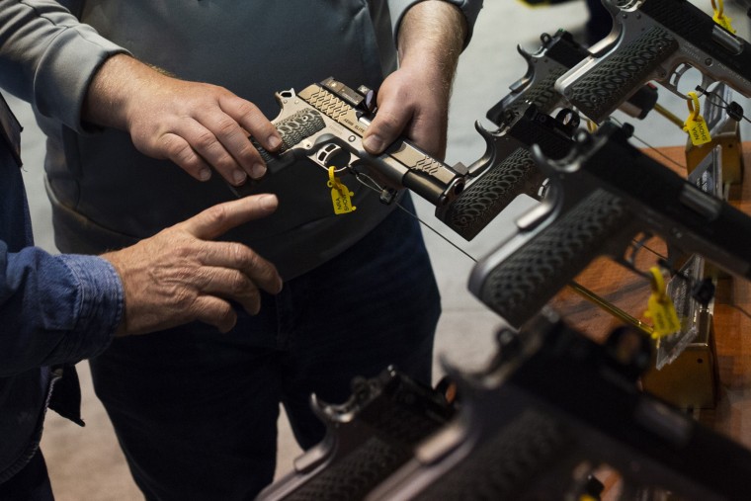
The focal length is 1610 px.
The pistol grip at (554, 257) sits 42.3 in from the camera.
At its longest, the yellow security tag at (661, 307) measures roughly 1.9 in.
The true width of the yellow security tag at (661, 307) is 0.9 in.
The camera sees the yellow security tag at (661, 307) at a depth of 44.9 in.
